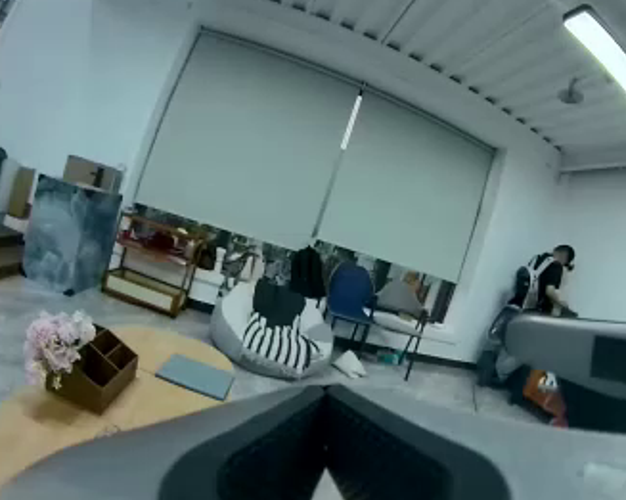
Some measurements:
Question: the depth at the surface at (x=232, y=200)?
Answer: 251 cm

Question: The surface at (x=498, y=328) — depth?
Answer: 249 cm

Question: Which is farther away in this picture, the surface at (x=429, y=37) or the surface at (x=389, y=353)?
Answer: the surface at (x=389, y=353)

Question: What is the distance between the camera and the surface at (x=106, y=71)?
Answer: 202 cm

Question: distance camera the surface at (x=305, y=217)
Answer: 264 cm

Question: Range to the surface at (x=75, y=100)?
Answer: 200 cm

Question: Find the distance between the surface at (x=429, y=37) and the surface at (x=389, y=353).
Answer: 282 cm

